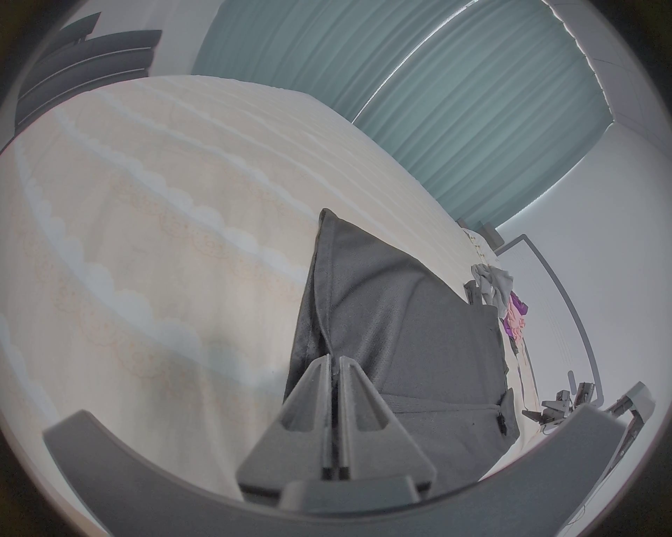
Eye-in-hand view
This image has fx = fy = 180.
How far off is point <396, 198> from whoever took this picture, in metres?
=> Approx. 0.433 metres
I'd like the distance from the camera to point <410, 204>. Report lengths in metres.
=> Approx. 0.503 metres
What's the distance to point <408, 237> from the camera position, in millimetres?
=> Approx. 329 millimetres
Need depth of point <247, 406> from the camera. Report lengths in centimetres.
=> Approx. 7.4 centimetres
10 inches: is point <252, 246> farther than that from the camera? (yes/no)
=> No
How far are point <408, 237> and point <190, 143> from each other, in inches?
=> Approx. 14.0 inches
